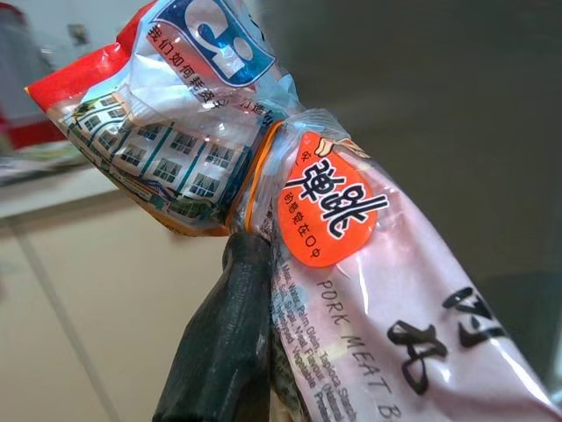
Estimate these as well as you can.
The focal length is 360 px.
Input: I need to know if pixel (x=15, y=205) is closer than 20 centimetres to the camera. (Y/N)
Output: N
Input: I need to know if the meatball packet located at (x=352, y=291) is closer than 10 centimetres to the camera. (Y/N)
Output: Y
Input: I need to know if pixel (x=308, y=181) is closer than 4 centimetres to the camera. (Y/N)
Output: N
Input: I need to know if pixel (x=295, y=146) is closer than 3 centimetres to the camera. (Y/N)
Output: N
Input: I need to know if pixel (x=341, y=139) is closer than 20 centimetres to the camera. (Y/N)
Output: Y
